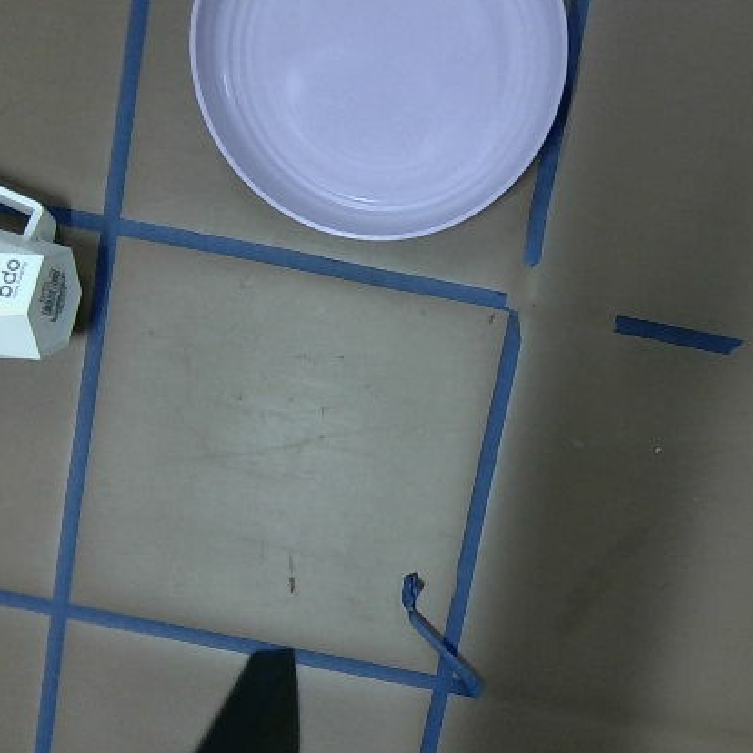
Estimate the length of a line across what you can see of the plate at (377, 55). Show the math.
True span ≈ 19.8 cm
Edges: (193, 77), (564, 77)
Span in pixels = 564 - 193 = 371 px
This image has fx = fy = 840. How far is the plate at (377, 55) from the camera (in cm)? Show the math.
Distance from the camera = focal length × true span / span in pixels = 840 × 19.8 / 371 = 44.8 cm
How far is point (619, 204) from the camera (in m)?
0.477
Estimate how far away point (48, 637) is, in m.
0.521
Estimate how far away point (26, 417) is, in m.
0.501
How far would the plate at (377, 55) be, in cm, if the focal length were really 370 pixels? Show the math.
Distance from the camera = focal length × true span / span in pixels = 370 × 19.8 / 371 = 19.7 cm
